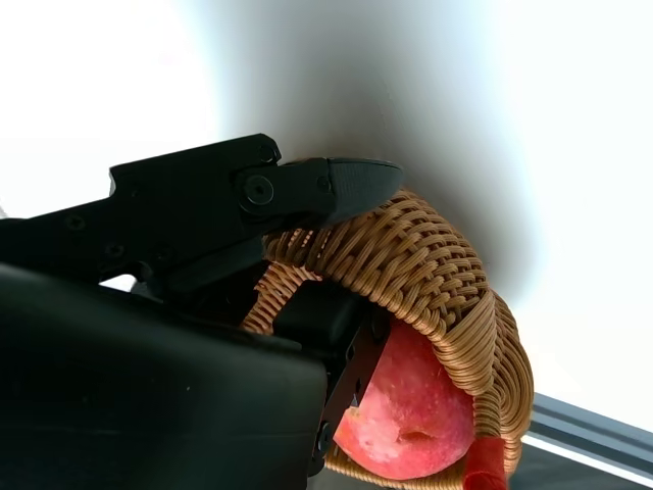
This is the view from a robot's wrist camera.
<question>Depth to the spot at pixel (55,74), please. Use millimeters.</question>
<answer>203 millimeters</answer>
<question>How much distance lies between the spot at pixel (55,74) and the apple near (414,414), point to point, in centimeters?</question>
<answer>23.6 centimeters</answer>
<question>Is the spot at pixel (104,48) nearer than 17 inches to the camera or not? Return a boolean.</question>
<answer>true</answer>
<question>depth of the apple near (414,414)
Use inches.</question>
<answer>6.1 inches</answer>
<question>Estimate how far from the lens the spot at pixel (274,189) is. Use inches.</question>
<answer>3.6 inches</answer>
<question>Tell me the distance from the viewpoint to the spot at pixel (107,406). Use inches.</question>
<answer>2.4 inches</answer>
